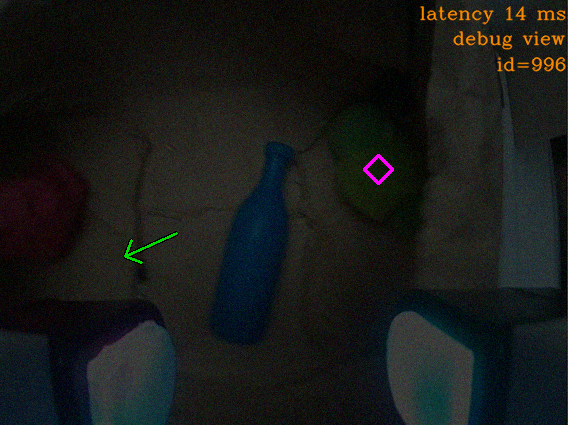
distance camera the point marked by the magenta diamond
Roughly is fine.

14 cm

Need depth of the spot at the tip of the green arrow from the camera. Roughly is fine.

17 cm

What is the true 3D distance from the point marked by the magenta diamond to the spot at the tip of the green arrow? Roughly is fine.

15 cm

